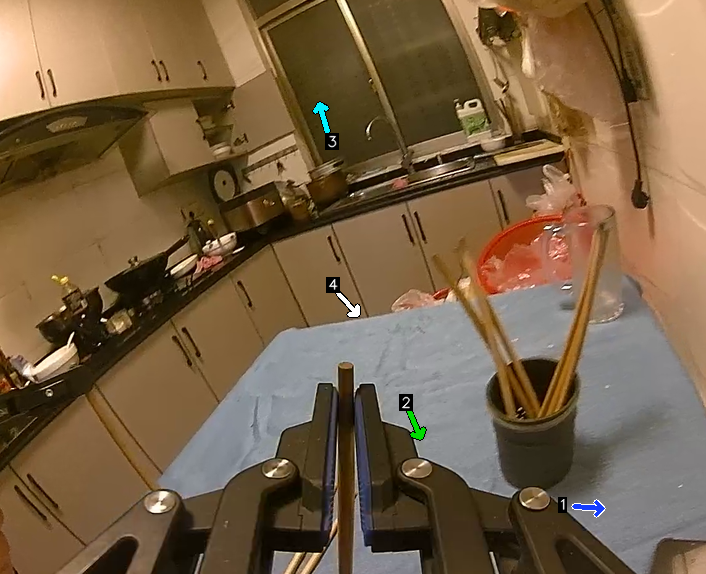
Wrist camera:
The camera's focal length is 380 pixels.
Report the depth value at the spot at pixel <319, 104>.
6.9 ft
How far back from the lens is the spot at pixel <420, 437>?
1.3 ft
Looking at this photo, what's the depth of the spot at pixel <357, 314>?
6.3 ft
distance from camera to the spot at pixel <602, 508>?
0.8 ft
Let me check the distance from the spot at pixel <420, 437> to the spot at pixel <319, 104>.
7.0 ft
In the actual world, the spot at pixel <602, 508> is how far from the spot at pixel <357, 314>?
5.5 ft
